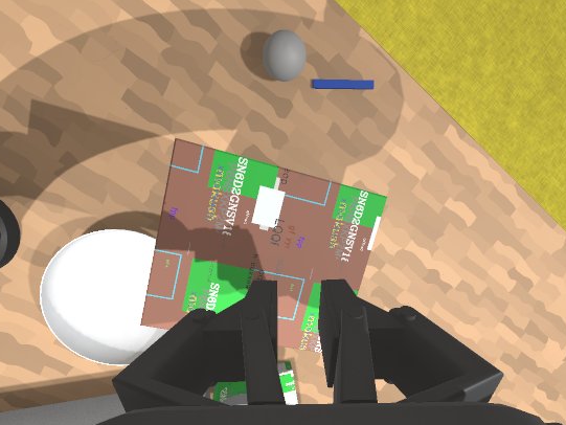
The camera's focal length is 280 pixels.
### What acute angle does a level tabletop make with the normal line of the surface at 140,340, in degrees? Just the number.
45

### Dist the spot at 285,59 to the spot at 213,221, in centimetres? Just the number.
21

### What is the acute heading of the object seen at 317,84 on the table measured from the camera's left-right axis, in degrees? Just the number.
2

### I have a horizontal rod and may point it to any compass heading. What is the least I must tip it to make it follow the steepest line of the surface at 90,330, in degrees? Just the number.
47

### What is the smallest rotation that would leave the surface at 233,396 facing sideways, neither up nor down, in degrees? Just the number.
0

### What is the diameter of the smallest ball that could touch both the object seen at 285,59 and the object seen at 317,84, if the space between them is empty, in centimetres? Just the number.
2

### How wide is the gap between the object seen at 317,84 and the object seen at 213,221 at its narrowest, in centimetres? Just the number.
11

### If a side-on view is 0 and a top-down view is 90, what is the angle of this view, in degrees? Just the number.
80

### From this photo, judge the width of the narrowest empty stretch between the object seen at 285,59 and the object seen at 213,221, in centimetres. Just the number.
10

